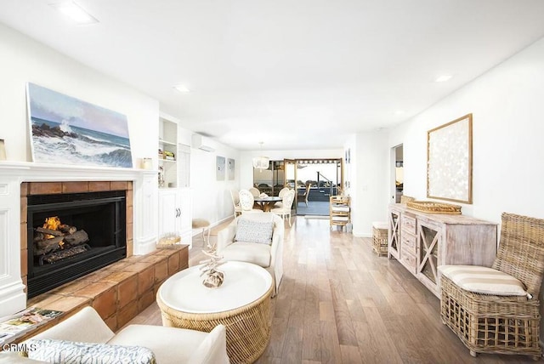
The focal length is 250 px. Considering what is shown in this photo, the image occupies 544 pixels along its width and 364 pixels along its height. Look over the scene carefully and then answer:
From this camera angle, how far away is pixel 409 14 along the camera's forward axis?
1668 millimetres

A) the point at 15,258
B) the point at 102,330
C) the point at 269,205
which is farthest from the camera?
the point at 269,205

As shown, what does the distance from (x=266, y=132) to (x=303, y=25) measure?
12.8ft

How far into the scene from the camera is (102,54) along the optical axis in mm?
2240

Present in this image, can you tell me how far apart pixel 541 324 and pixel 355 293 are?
1456 millimetres

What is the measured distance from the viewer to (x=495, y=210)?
241 cm

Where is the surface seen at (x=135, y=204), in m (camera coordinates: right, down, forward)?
(-1.70, 0.28, 3.12)

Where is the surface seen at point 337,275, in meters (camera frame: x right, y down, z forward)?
(0.89, 1.26, 3.39)

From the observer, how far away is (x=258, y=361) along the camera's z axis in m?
1.78

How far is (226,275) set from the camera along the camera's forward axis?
7.36 feet

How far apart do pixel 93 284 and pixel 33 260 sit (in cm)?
50

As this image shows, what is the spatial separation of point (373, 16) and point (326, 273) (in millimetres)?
2960

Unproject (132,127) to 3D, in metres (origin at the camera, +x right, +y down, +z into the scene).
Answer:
(-1.73, -0.67, 3.09)

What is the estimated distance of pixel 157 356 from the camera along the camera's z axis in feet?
3.95

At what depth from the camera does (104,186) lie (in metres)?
2.66

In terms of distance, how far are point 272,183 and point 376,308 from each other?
7185mm

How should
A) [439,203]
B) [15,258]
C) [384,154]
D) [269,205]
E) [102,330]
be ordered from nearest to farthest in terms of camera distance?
1. [102,330]
2. [15,258]
3. [439,203]
4. [384,154]
5. [269,205]

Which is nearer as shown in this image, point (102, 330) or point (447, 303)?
point (102, 330)

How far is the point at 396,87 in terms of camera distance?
2955 millimetres

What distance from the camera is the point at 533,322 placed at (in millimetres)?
1788

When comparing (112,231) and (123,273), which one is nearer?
(123,273)

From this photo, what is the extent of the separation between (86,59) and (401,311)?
3.87m

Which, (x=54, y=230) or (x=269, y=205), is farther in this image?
(x=269, y=205)
